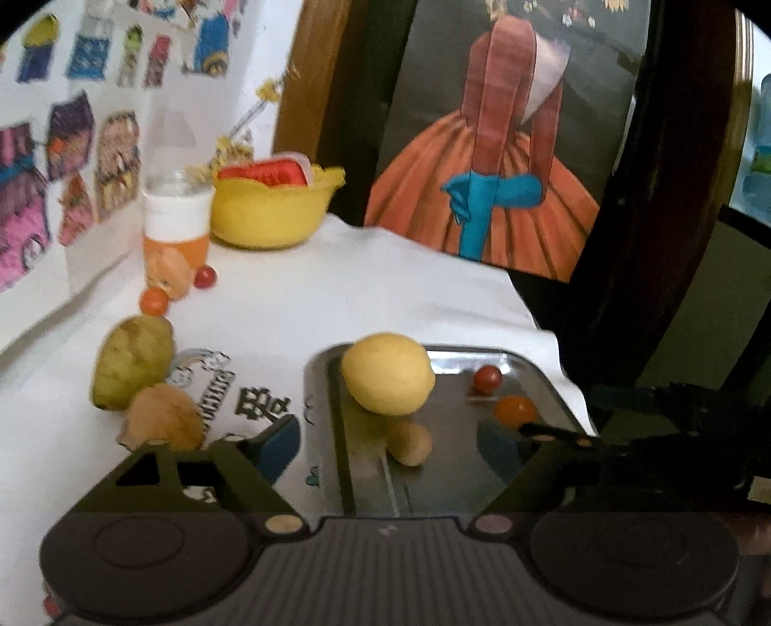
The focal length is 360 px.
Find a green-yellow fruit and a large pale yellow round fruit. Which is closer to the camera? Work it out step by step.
Green-yellow fruit: pixel (138, 350), depth ≈ 18.2 cm
Large pale yellow round fruit: pixel (389, 377), depth ≈ 22.8 cm
Comparison: 18.2 < 22.8
Closer: green-yellow fruit
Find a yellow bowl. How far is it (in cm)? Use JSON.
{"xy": [255, 216], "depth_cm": 38.7}
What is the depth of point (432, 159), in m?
0.744
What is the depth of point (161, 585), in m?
0.035
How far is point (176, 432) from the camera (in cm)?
16.5
